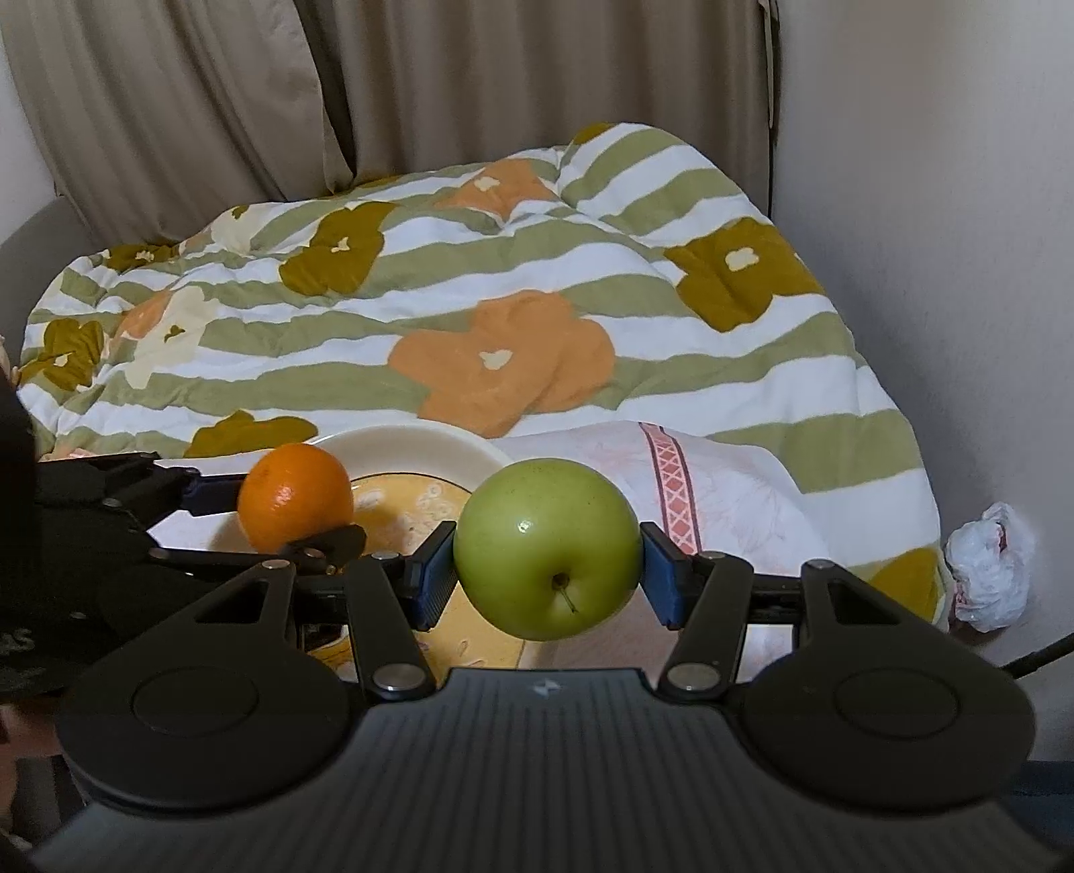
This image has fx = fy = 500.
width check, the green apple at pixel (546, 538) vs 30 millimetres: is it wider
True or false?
True
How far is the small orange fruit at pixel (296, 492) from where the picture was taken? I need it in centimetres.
Roughly 20 centimetres
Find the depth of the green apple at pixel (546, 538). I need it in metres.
Roughly 0.11 metres
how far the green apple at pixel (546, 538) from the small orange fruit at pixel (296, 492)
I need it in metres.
Roughly 0.14 metres
